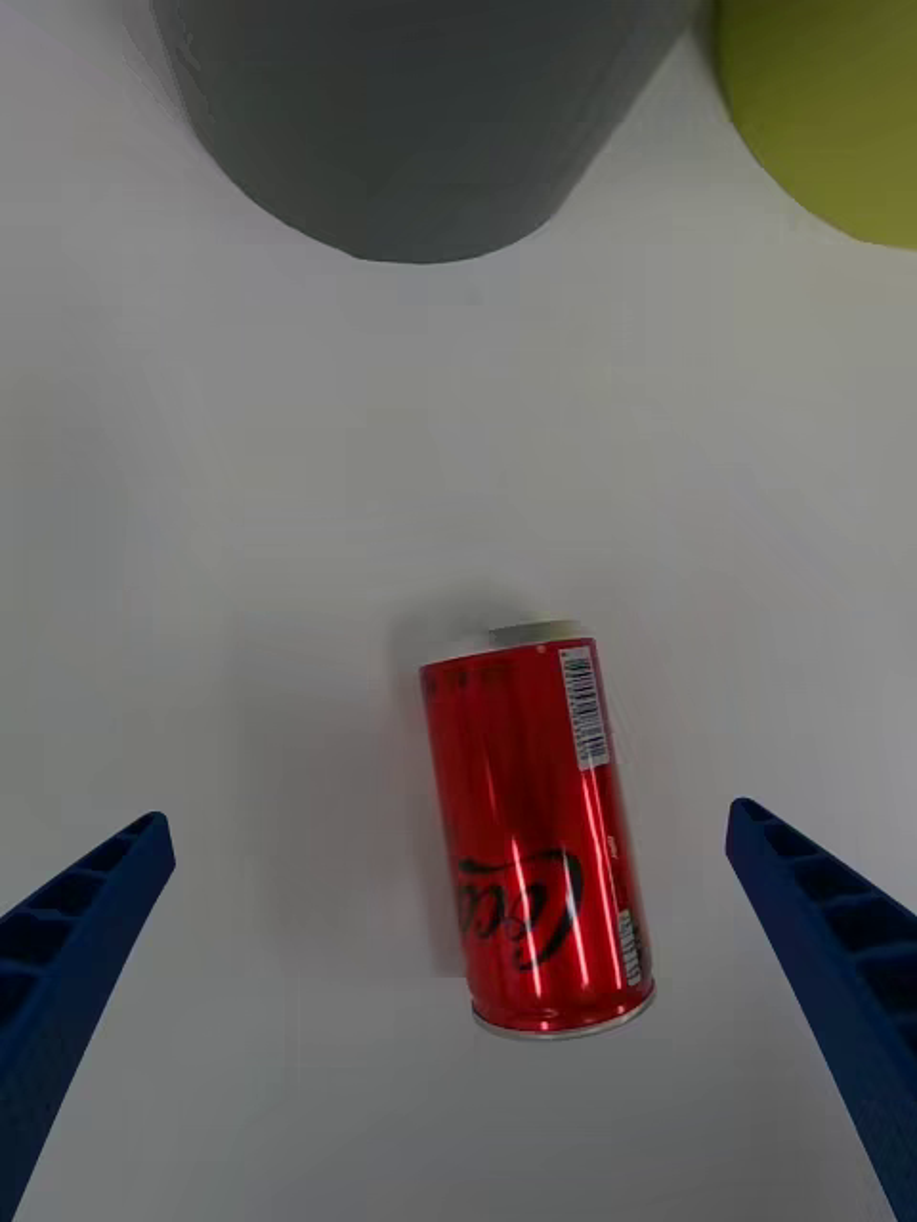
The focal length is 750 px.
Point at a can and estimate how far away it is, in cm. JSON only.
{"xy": [537, 821], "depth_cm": 19.5}
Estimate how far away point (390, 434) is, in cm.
25.6
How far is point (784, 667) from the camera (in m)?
0.268
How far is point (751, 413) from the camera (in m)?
0.287
